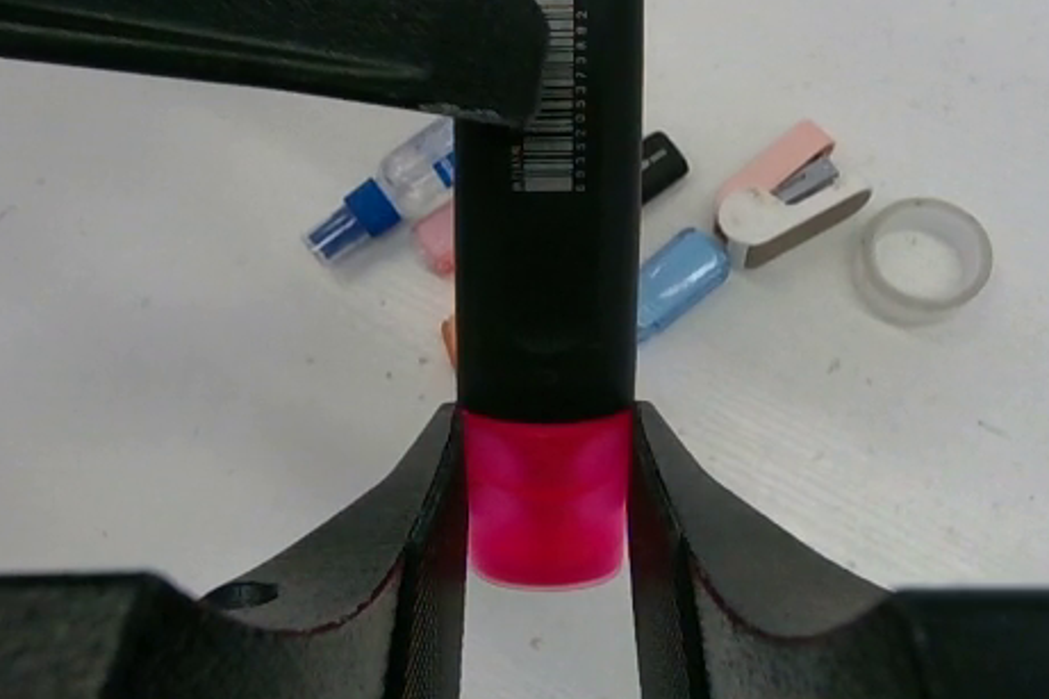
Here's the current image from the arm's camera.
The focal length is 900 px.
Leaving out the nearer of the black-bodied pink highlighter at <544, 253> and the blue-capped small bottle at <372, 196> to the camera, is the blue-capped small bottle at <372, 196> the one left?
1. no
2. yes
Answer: 2. yes
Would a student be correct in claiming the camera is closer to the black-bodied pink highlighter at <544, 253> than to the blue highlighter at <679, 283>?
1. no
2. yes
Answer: 2. yes
